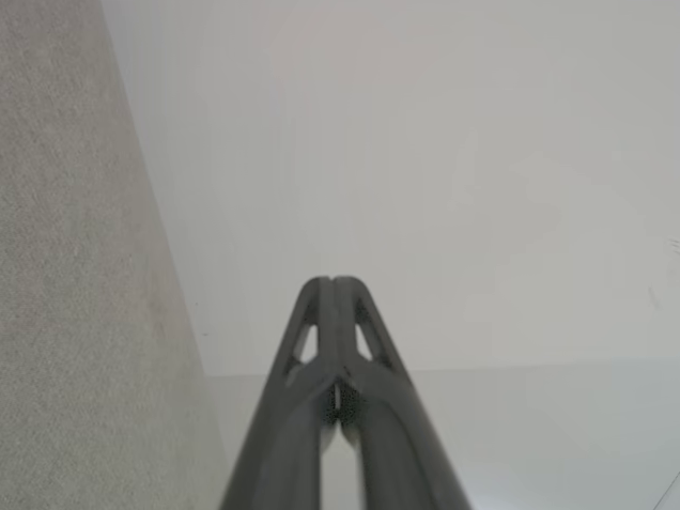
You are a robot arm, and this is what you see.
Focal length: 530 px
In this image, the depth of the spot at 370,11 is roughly 49.8 cm.
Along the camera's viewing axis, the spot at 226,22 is 50.9 cm out.
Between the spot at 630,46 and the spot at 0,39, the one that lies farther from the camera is the spot at 630,46.
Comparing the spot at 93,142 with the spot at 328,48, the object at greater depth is the spot at 328,48.
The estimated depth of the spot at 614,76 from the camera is 53.5 cm.
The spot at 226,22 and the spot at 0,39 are 32.4 cm apart.
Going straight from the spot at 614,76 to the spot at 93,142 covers 50.5 cm.
